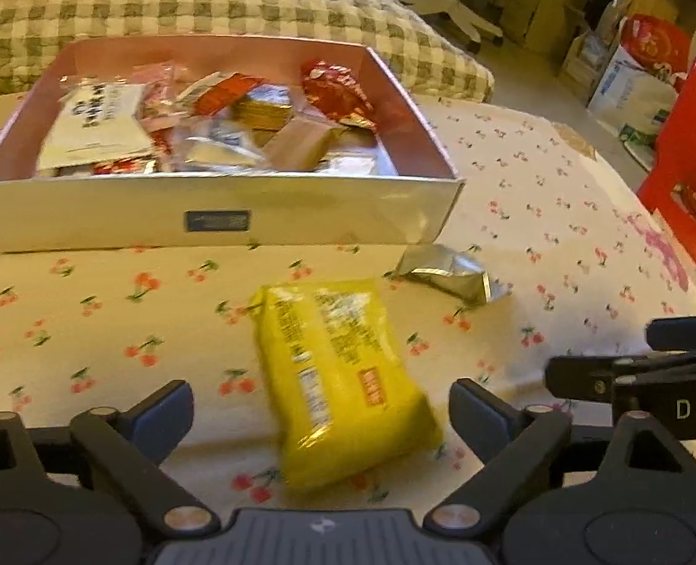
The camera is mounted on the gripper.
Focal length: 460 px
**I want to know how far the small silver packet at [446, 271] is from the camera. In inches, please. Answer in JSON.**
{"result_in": 8.0}

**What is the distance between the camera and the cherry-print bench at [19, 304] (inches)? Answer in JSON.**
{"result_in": 6.2}

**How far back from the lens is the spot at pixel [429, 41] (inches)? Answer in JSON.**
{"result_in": 14.3}

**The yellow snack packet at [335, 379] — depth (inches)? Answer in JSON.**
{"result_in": 5.5}

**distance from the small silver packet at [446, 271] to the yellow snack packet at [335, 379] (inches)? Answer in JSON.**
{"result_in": 3.4}

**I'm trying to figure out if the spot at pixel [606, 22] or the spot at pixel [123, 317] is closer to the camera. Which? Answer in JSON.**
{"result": "spot at pixel [123, 317]"}

